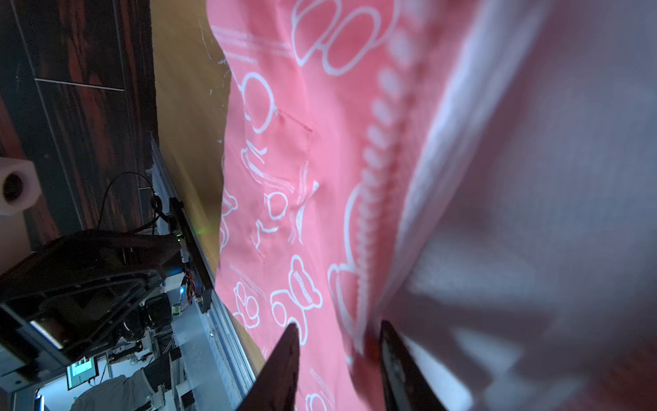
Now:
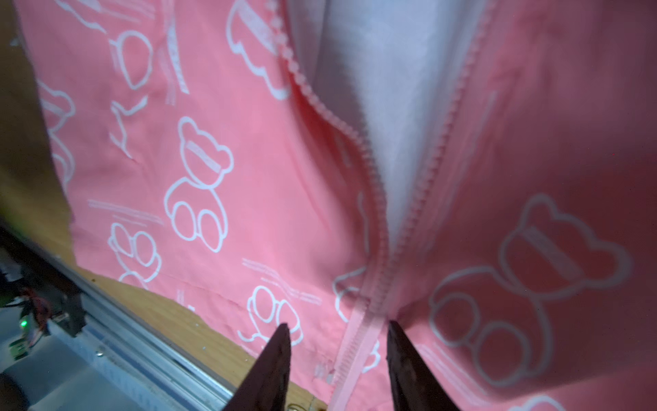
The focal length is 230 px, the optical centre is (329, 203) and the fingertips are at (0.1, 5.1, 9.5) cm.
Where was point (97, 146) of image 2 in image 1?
[242, 232]
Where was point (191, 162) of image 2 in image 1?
[293, 285]
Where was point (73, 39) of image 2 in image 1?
[246, 176]
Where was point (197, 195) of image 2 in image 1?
[291, 306]
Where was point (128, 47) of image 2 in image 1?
[274, 197]
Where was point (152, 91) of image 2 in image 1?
[281, 226]
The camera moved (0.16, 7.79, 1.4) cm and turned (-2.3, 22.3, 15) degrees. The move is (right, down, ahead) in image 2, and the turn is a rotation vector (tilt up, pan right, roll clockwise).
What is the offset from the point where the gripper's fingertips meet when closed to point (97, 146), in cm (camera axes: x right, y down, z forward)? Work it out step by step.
Same point in image 1: (242, 232)
Lens distortion: small
Without the rotation = (242, 232) rotated by (2.3, -22.3, -15) degrees = (131, 270)
Shift in y = 270 − 146 = 124 px
Pixels from centre = 270 − 203 = 67 px
Depth = (focal length × move down − pixels from centre × move ahead) ÷ shift = (230 × 7.79 − 67 × 1.4) ÷ 124 = (1791.7 − 93.8) ÷ 124 = 1697.9 ÷ 124 = 13.7 cm
Right of the camera ≈ -13.9 cm
Down from the camera ≈ -3.2 cm
Offset = (right, down, depth) − fingertips = (-13.9, -3.2, 13.7) − (0.1, 5.1, 9.5) = (-14.0, -8.3, 4.2) cm
Between the fingers? no
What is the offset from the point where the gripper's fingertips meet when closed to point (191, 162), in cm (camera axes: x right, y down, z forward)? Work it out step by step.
Same point in image 1: (293, 285)
Lens distortion: small
Without the rotation = (293, 285) rotated by (2.3, -22.3, -15) degrees = (218, 304)
Shift in y = 304 − 162 = 142 px
Pixels from centre = 304 − 203 = 101 px
Depth = (focal length × move down − pixels from centre × move ahead) ÷ shift = (230 × 7.79 − 101 × 1.4) ÷ 142 = (1791.7 − 141.4) ÷ 142 = 1650.3 ÷ 142 = 11.6 cm
Right of the camera = (x − centre x) × depth ÷ focal length = (191 − 329) × 11.6 ÷ 230 = -7.0 cm
Down from the camera = (y − centre y) × depth ÷ focal length = (162 − 203) × 11.6 ÷ 230 = -2.1 cm
Offset = (right, down, depth) − fingertips = (-7.0, -2.1, 11.6) − (0.1, 5.1, 9.5) = (-7.1, -7.2, 2.1) cm
Between the fingers? no
